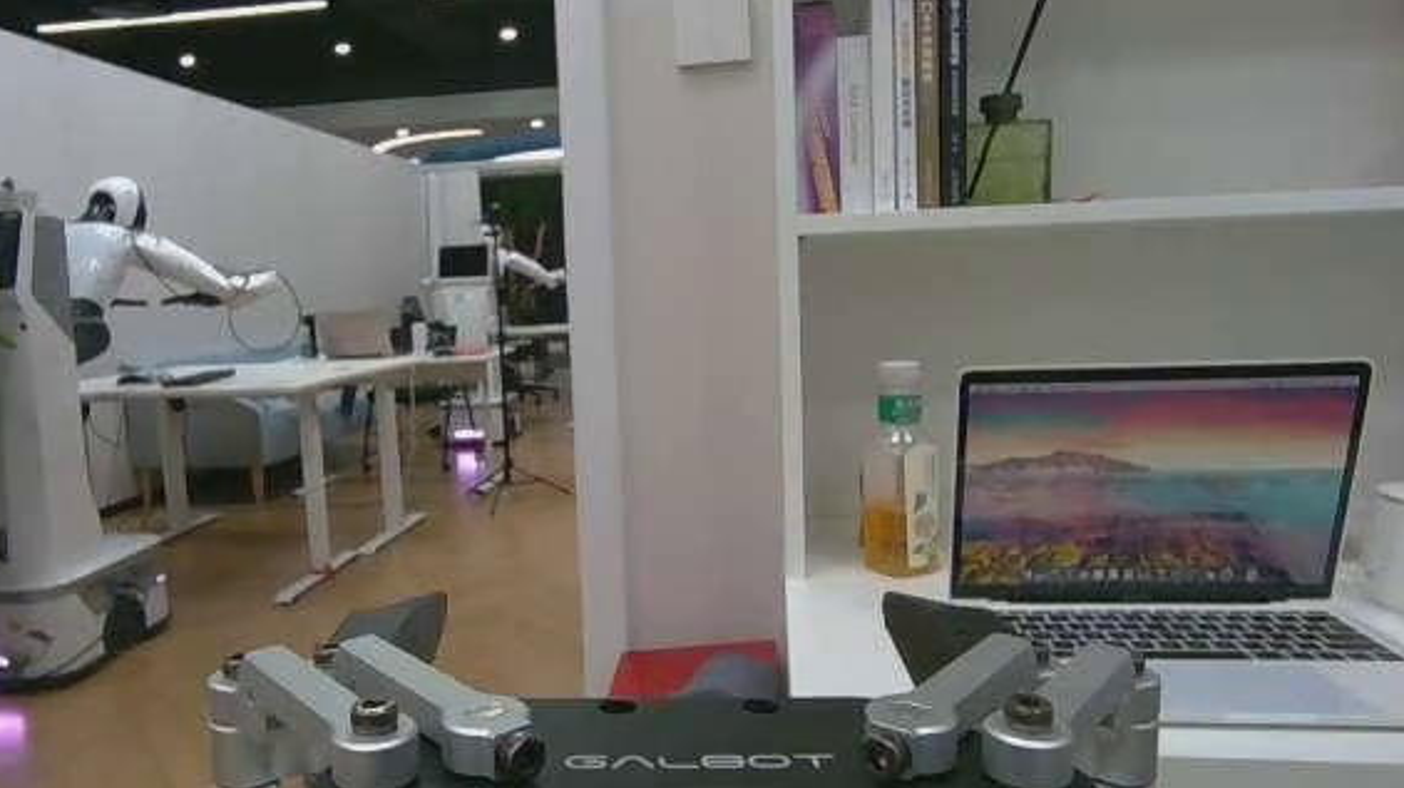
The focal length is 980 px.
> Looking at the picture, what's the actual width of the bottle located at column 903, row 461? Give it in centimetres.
Around 6.6 centimetres
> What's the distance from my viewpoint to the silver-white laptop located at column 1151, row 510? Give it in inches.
Around 30.5 inches
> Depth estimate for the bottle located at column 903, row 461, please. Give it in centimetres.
Around 91.0 centimetres
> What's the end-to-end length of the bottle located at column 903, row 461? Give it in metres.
Around 0.201 metres
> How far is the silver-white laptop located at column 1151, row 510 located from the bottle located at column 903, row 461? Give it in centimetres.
Around 21.1 centimetres
